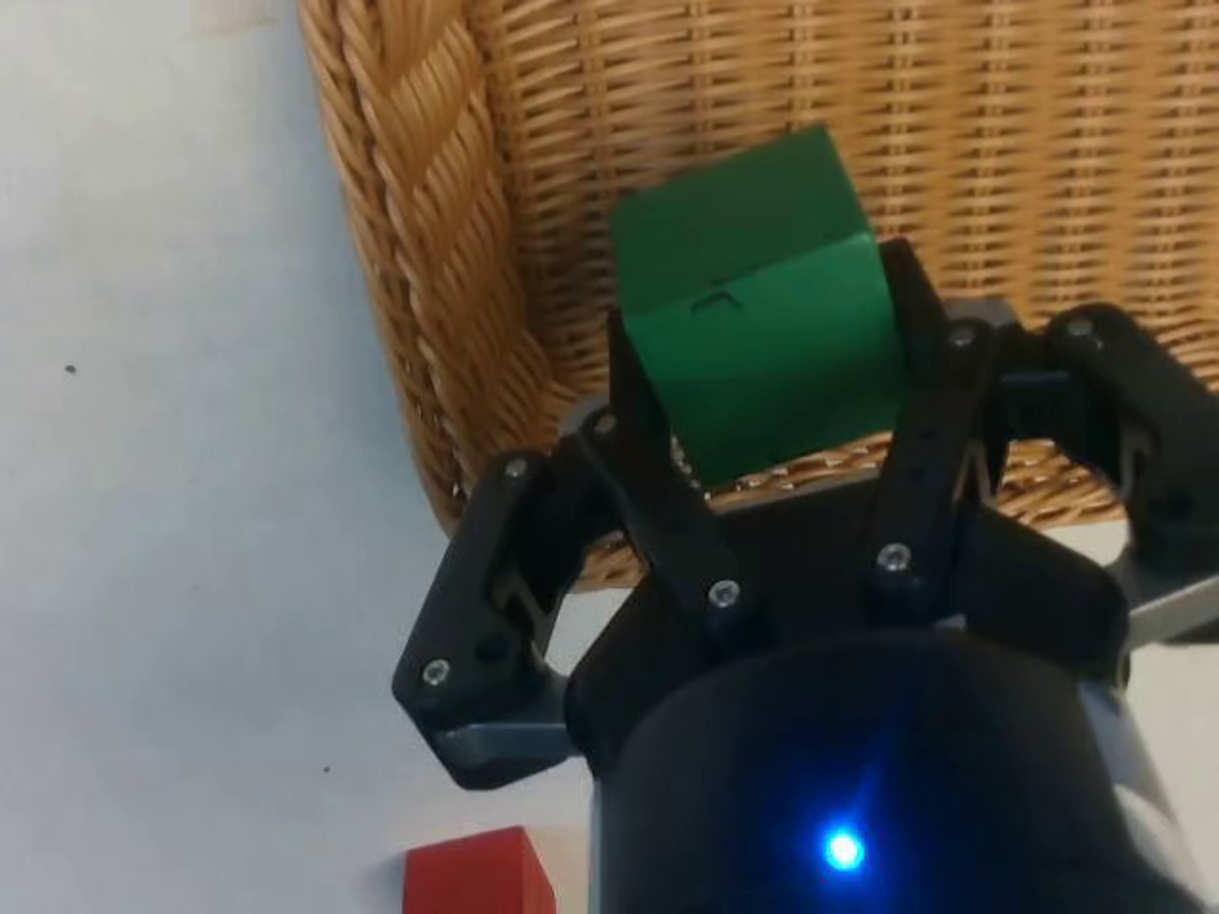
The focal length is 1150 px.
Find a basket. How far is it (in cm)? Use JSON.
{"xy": [1035, 138], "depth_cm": 30.5}
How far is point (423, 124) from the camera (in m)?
0.26
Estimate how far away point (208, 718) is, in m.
0.43
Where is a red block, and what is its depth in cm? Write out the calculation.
Pixel: (480, 874)
Edges: (406, 871), (543, 871)
Apparent span = 543 - 406 = 137 px
Physical span: about 5.5 cm
Depth = focal length * physical span / apparent span = 1150 * 5.5 / 137 = 46.2 cm
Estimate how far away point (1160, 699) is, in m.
0.46
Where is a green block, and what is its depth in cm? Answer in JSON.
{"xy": [785, 280], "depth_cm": 19.0}
